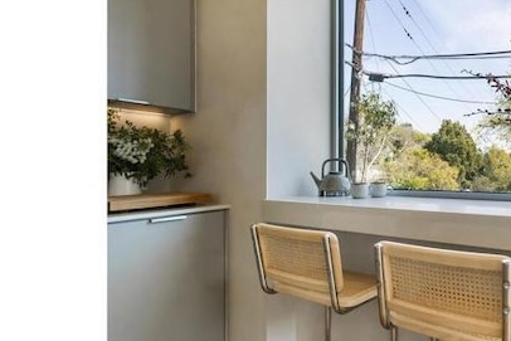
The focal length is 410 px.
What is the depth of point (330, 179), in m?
2.043
